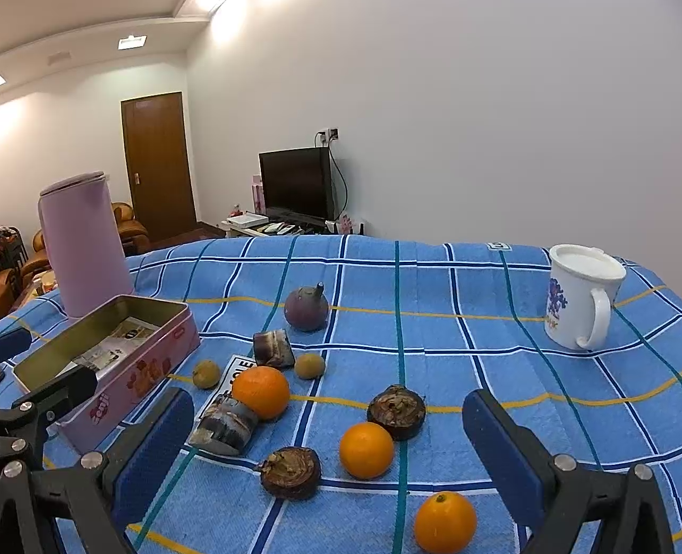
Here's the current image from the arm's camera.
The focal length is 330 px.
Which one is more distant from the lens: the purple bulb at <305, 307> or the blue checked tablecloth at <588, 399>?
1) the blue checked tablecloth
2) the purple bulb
2) the purple bulb
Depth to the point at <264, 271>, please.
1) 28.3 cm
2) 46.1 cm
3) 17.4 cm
2) 46.1 cm
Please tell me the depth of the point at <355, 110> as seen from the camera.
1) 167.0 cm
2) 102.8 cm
1) 167.0 cm
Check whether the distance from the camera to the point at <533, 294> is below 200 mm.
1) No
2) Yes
1) No
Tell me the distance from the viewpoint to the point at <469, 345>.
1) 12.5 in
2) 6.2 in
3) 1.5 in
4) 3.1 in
1) 12.5 in
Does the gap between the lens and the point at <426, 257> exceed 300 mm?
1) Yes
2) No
1) Yes
